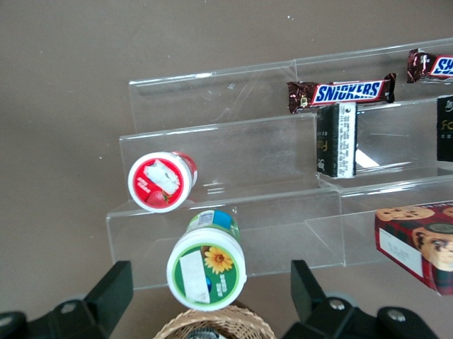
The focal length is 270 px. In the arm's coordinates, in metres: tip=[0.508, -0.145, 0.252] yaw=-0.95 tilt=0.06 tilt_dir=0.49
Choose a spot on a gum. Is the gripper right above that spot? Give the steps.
Gum: pixel (206, 272)
Where the gripper would land: (215, 245)
Error right in the picture ≈ -0.007 m
Error up in the picture ≈ -0.018 m
Picture right, in the arm's axes = (cos(yaw), sin(yaw)) = (cos(-0.95), sin(-0.95)) = (0.582, -0.813)
Picture up, in the arm's axes = (-sin(yaw), cos(yaw)) = (0.813, 0.582)
Move = error right · picture right + error up · picture up = -0.007 · (0.582, -0.813) + (-0.018) · (0.813, 0.582) = (-0.019, -0.005) m
Target = tip + move = (0.508, -0.145) + (-0.019, -0.005) = (0.489, -0.150) m
Distance to move = √((-0.019)² + (-0.005)²) = 0.01965 m
Lined up (within 0.02 m)? 0.01965 < 0.02, so yes
